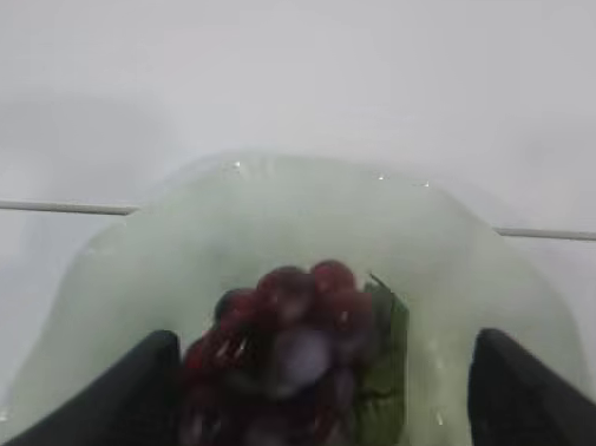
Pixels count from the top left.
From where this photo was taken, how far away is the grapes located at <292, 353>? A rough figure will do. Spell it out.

one hundred eighty millimetres

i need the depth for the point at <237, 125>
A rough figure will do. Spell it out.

three hundred twenty-four millimetres

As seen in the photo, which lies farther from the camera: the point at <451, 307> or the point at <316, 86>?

the point at <316, 86>

